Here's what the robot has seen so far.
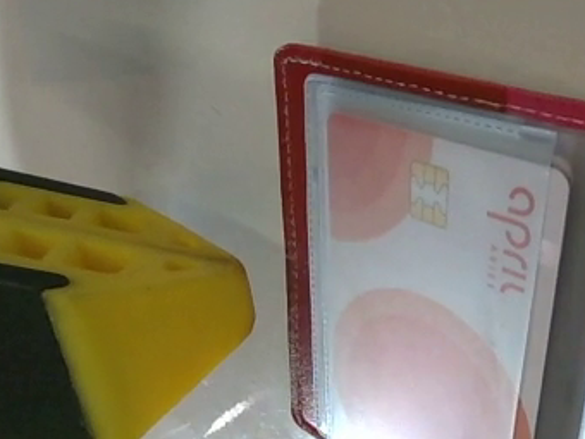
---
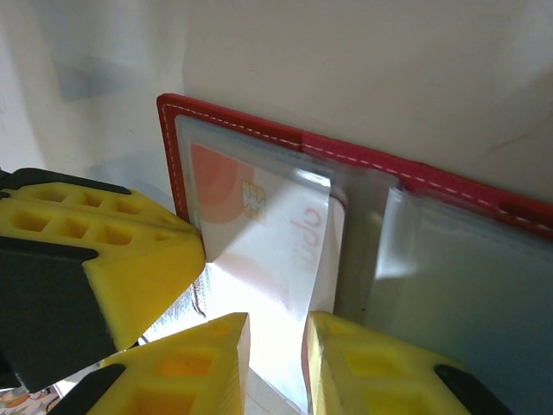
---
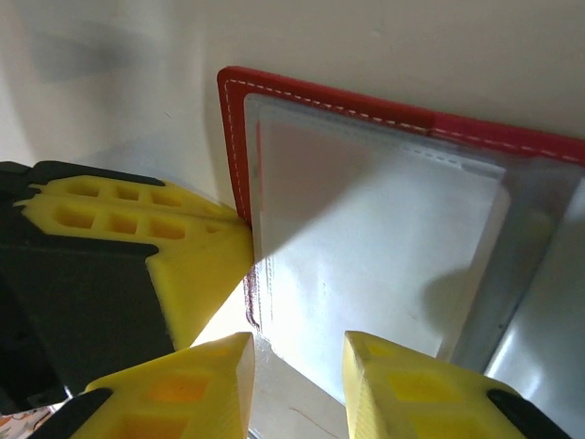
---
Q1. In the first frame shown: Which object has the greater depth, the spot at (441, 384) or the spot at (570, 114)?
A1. the spot at (441, 384)

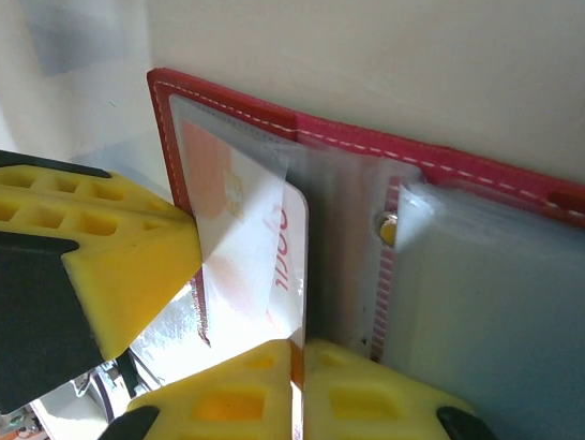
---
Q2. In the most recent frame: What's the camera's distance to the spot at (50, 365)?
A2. 4.3 in

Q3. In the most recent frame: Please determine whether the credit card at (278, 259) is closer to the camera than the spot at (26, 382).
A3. yes

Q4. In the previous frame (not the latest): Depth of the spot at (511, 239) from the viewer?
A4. 2.6 in

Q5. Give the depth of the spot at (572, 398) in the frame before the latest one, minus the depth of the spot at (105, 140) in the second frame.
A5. -4.1 in

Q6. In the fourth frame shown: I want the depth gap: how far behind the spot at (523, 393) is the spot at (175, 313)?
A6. 4.8 in

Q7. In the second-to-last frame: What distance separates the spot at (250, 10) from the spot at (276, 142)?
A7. 1.2 in

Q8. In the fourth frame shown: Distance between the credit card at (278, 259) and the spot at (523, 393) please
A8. 1.9 in

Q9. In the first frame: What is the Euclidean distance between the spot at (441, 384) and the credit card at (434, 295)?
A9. 0.8 in

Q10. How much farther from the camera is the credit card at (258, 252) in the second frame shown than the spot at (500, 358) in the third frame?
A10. 0.9 in

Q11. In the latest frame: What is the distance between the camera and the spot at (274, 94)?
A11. 3.2 in

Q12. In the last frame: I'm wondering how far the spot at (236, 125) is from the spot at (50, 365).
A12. 3.2 in

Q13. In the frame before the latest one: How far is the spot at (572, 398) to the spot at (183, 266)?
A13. 3.5 in

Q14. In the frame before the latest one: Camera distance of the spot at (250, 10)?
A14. 3.5 in

